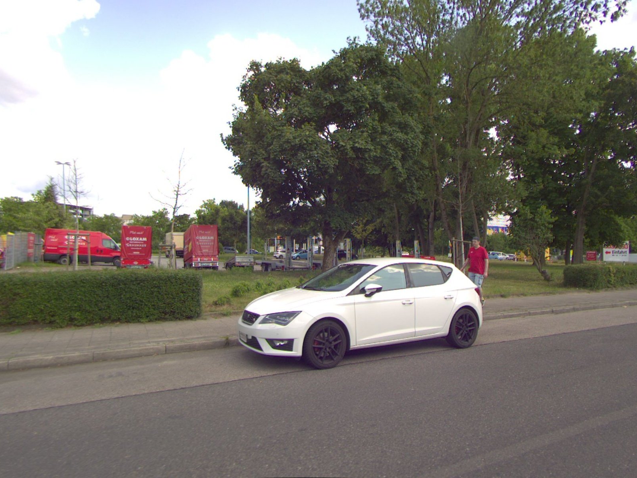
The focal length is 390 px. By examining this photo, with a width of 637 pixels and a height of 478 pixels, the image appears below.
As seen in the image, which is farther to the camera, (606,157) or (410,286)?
(606,157)

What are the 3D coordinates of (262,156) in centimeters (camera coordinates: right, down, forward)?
(-233, -326, 1614)

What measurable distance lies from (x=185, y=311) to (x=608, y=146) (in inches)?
1424

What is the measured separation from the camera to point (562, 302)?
38.1 ft

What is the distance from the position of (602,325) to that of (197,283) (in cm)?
865

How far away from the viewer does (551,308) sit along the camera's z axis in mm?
11043

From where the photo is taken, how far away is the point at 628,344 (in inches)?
257

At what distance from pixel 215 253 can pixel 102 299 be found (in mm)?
13222

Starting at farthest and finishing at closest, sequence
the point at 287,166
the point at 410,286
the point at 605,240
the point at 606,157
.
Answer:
the point at 605,240 → the point at 606,157 → the point at 287,166 → the point at 410,286

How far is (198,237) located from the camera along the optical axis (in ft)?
66.7

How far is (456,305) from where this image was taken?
648 centimetres

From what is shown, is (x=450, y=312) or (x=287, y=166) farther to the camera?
(x=287, y=166)

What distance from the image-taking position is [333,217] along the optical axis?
18.2 m

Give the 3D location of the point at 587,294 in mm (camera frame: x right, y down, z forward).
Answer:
(9139, 1831, 13602)

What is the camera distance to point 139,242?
63.1 feet

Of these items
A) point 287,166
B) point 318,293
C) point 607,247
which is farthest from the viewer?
point 607,247

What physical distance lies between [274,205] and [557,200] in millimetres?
32623

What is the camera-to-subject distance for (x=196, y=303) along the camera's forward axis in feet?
27.5

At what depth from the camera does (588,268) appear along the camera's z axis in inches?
629

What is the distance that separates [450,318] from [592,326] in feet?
13.3

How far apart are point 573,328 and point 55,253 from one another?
104 ft

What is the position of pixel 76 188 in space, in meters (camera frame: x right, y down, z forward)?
(-9.04, -1.82, 14.37)

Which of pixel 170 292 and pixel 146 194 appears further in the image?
pixel 146 194
